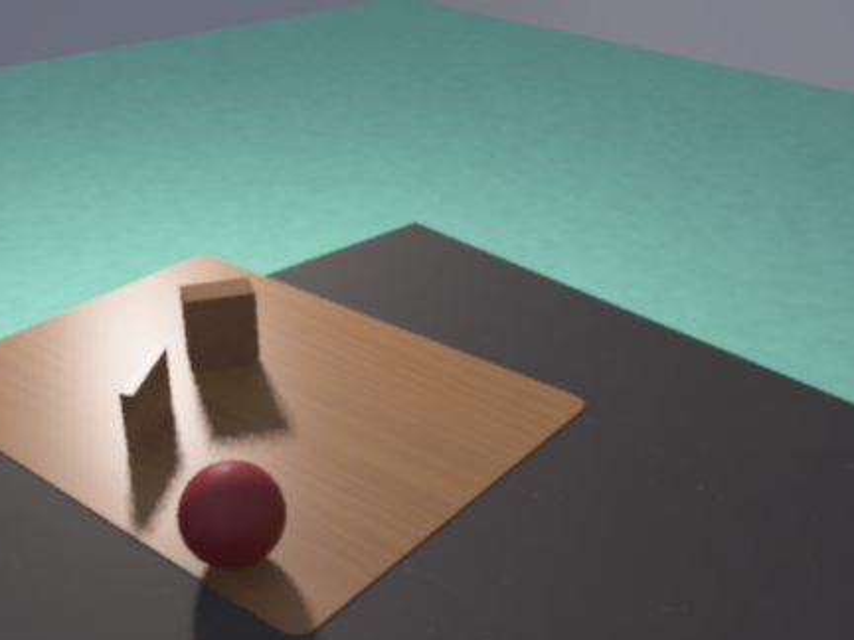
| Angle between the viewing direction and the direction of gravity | 62 degrees |
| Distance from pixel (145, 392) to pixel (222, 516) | 196 mm |
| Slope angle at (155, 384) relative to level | 89 degrees |
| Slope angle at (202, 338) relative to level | 90 degrees |
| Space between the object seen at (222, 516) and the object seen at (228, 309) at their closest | 223 mm |
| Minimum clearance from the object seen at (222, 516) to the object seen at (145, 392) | 116 mm |
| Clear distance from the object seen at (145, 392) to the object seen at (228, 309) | 50 mm |
